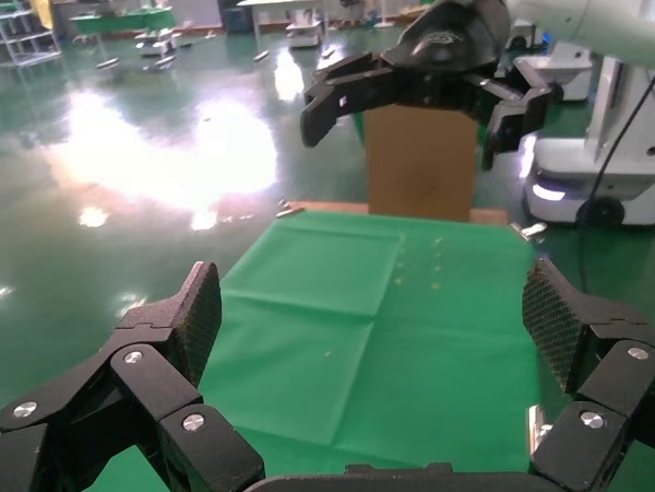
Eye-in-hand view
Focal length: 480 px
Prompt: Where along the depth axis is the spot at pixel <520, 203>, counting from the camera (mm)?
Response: ~2216 millimeters.

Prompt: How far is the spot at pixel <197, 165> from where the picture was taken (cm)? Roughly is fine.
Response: ~282 centimeters.

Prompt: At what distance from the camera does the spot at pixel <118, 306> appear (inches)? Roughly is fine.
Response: ~71 inches.

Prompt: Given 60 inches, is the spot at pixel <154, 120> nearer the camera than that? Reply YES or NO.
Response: NO.

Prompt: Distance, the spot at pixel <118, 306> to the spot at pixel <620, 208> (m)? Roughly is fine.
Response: ~2.02 meters.

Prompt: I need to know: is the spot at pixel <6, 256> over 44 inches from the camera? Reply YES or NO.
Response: YES.

